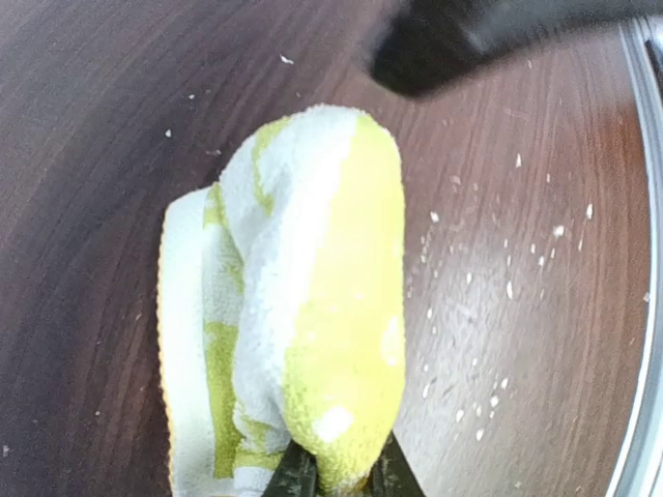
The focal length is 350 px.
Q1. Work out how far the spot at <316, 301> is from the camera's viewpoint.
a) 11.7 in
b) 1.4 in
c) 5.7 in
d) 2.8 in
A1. d)

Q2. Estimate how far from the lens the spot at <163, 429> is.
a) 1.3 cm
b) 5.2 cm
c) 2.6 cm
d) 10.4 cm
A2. d)

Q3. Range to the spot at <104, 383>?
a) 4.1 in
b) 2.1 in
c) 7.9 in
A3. a)

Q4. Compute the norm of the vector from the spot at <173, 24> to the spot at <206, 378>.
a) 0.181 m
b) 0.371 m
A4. a)

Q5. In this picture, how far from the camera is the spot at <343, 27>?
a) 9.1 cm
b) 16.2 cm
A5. b)

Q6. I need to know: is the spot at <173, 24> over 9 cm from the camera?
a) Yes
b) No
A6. a)

